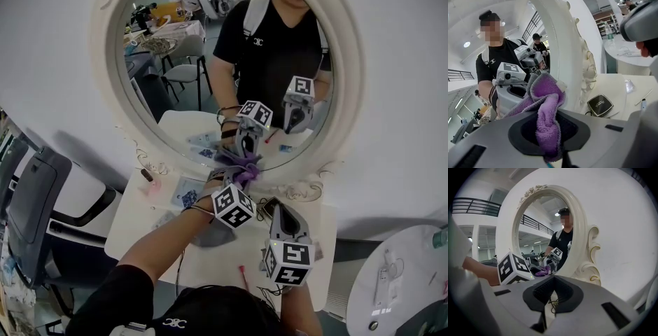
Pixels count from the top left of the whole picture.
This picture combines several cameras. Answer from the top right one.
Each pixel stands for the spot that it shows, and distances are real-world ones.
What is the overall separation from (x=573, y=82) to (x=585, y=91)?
0.103 m

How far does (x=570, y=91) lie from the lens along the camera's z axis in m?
0.116

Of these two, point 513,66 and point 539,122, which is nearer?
point 539,122

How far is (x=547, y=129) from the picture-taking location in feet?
0.228

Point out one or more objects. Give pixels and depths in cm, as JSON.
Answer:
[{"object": "small black case", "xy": [600, 105], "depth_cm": 16.3}]

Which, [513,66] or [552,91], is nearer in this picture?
[552,91]

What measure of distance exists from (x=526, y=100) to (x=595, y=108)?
0.192 metres

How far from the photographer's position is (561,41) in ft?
0.362

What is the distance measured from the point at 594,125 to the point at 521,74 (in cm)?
20.8

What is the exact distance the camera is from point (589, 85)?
19.3cm

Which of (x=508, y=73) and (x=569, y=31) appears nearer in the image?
(x=569, y=31)

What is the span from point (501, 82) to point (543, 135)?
0.472ft

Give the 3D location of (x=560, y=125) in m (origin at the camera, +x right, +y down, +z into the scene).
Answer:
(0.012, 0.062, 0.082)

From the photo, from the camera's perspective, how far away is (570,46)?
107mm

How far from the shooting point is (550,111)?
0.081m

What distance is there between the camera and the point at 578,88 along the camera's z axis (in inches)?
4.93

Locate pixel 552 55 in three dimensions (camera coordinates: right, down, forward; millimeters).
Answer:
(-1, -66, 136)

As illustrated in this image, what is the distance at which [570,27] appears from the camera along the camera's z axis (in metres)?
0.099
